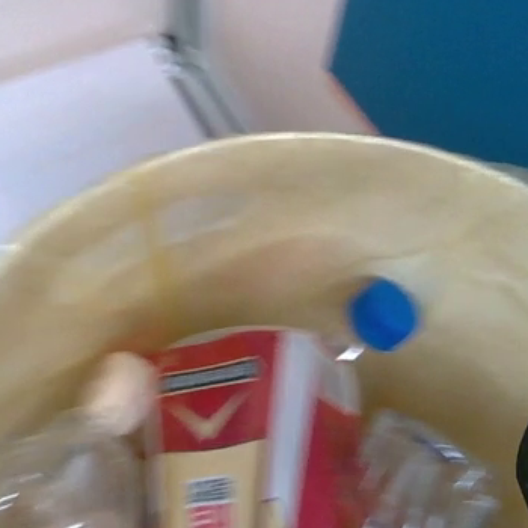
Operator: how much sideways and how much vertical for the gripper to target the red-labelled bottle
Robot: 0.1 cm to the right and 7.5 cm down.
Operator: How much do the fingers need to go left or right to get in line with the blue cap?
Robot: 7.0 cm to the right.
